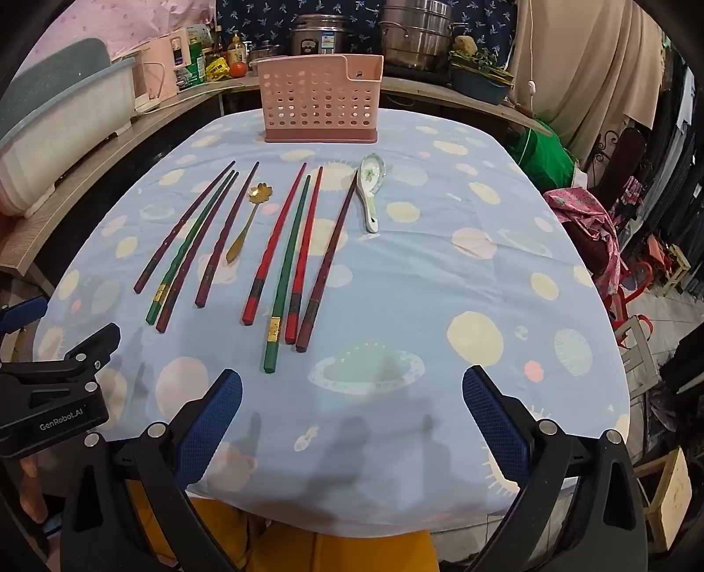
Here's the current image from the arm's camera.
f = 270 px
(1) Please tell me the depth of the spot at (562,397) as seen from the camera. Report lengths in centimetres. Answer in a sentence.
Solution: Measured from the camera, the spot at (562,397) is 15.9 centimetres away.
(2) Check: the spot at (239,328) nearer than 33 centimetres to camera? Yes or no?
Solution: yes
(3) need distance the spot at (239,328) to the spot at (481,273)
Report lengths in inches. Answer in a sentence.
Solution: Going straight from the spot at (239,328) to the spot at (481,273) covers 8.2 inches.
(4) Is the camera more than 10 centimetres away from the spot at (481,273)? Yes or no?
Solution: yes
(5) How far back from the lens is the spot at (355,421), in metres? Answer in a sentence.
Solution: The camera sees the spot at (355,421) at a depth of 0.154 metres.
